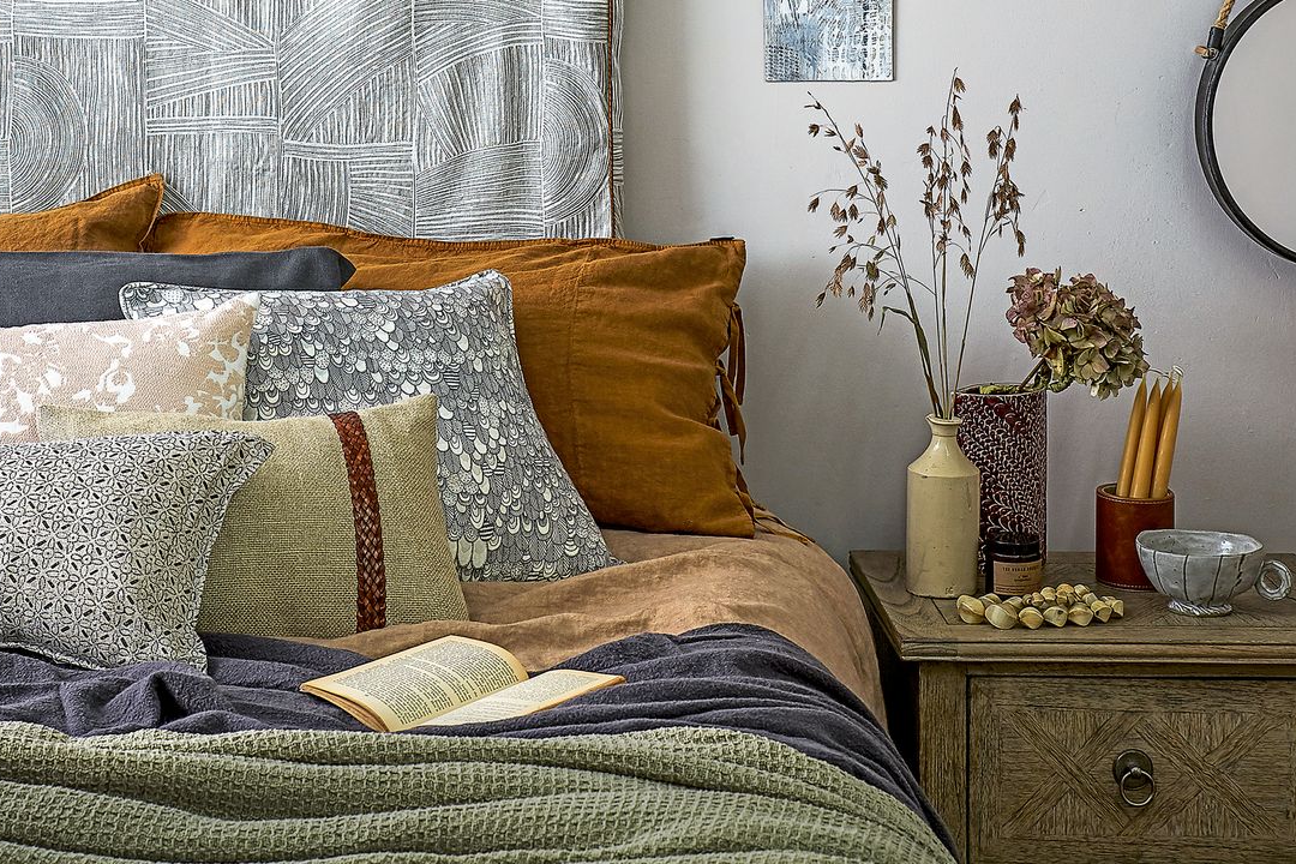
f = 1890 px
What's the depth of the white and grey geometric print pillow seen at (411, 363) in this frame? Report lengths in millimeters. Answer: 2055 millimeters
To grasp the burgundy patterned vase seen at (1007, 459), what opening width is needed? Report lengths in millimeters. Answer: 95 millimeters
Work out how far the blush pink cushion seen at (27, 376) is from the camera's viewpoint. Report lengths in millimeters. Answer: 1931 millimeters
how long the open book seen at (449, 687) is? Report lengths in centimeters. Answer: 28 centimeters
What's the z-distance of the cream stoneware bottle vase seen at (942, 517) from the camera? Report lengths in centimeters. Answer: 227 centimeters
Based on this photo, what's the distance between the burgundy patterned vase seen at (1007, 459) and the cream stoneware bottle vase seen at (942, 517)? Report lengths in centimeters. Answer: 11 centimeters
